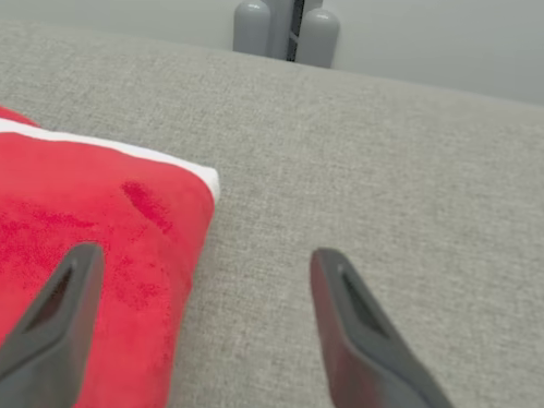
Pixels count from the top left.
- Determine the distance from the surface at (226, 327) to the surface at (17, 397).
- about 113 mm
- For the surface at (413, 213) and the surface at (526, 387), which is farther from the camera?
- the surface at (413, 213)
- How far into the scene is the surface at (172, 152), counting from the camera?
- about 234 mm
- The surface at (73, 164) — depth?
- about 157 mm
- From where the camera is, is the surface at (17, 397) the more distant one compared to the surface at (226, 327)?
- no
